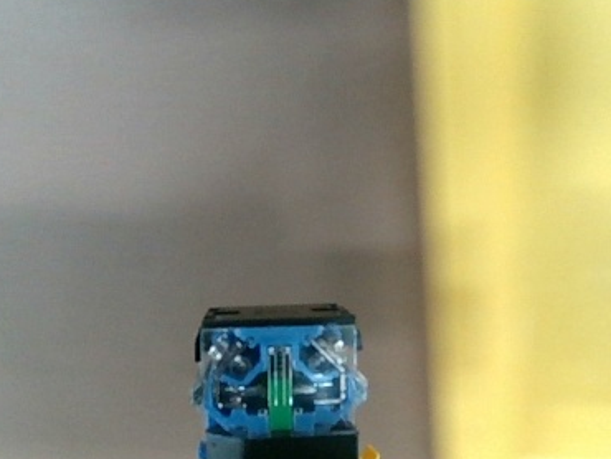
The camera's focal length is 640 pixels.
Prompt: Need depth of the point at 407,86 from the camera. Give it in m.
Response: 0.192 meters

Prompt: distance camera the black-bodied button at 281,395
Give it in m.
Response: 0.129 meters

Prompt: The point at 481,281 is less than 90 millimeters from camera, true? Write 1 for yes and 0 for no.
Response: 0

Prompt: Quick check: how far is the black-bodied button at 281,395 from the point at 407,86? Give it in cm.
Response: 10.5 centimeters

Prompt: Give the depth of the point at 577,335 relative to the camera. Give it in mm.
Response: 217 millimeters

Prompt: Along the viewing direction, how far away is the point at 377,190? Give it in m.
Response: 0.210 meters

